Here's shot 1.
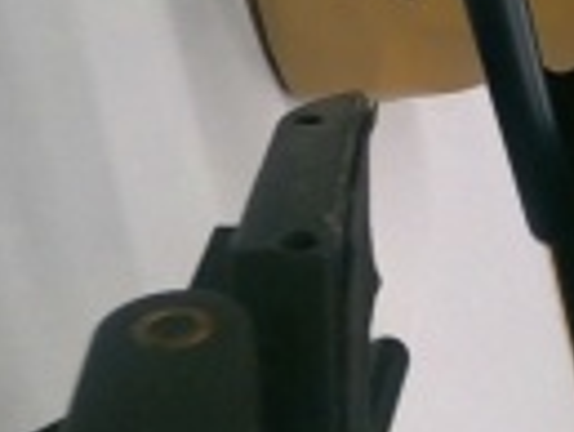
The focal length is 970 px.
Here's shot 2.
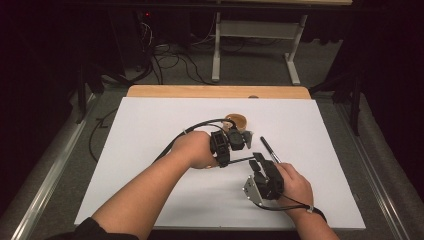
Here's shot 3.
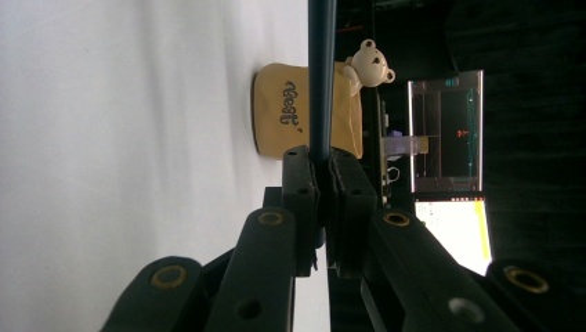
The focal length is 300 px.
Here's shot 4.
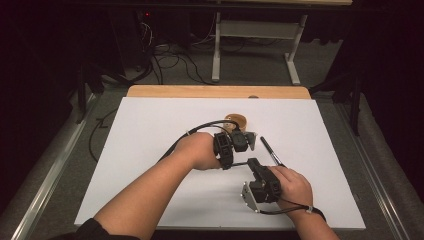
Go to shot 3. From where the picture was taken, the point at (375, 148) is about 113.9 cm away.
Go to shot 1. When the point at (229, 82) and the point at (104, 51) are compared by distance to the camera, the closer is the point at (104, 51).
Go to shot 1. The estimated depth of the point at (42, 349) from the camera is 15.5 cm.
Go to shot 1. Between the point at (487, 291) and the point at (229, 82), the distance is 16.3 cm.
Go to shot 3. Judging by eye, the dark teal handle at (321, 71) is 8.2 cm from the camera.
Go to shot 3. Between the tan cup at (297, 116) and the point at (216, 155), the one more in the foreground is the point at (216, 155).
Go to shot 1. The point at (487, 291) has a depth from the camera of 34.1 cm.
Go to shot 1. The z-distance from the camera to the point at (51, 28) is 16.7 cm.
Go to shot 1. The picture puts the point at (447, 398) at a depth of 29.3 cm.
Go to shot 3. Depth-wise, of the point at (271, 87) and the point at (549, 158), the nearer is the point at (271, 87).
